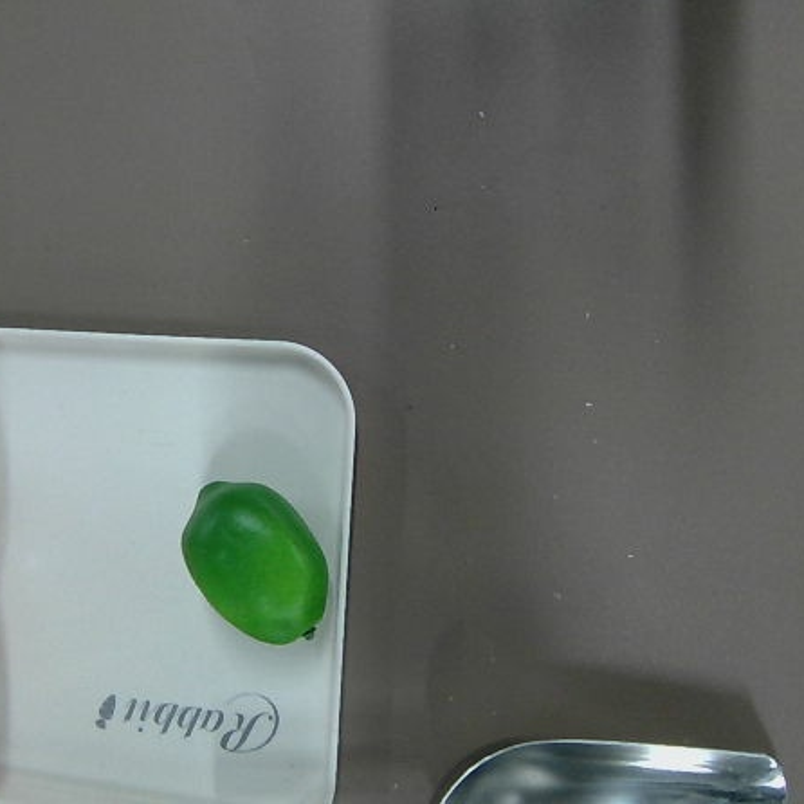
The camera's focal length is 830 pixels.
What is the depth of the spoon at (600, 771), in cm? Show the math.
Actual span ≈ 12.5 cm
Opposite edges: (464, 771), (781, 771)
Span in pixels = 781 − 464 = 317 px
Depth = focal length × actual span ÷ span in pixels = 830 × 12.5 ÷ 317 = 32.7 cm
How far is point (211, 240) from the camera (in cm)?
37.9
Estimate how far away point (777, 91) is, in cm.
33.3
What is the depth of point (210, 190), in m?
0.38
